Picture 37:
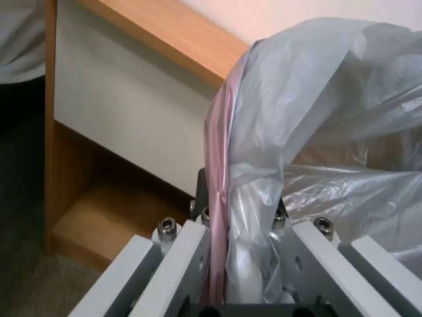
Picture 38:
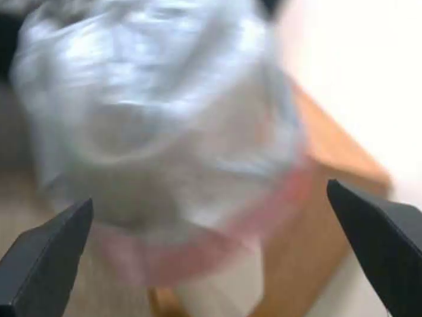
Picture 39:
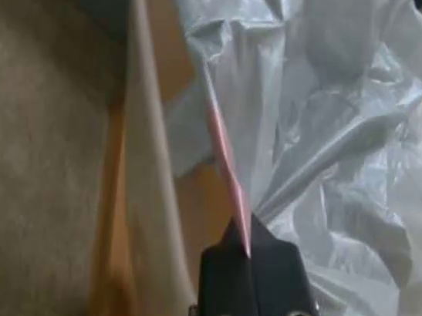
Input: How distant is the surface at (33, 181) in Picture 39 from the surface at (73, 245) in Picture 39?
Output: 4.2 inches
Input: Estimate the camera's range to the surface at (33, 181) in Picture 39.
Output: 25.2 inches
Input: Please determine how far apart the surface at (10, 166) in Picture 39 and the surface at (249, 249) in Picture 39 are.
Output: 23.9 inches
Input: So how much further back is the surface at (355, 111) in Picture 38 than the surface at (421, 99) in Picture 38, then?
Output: 4.1 inches
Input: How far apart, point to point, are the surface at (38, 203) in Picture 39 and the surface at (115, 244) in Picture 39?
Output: 5.5 inches
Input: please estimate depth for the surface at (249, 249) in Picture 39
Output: 4.6 inches
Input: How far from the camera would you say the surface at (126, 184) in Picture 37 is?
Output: 24.2 inches
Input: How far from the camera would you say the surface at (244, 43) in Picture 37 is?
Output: 21.6 inches
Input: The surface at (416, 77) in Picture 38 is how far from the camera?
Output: 22.0 inches
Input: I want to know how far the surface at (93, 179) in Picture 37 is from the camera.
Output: 22.5 inches
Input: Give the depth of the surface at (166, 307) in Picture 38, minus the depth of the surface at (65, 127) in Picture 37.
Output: 10.7 inches
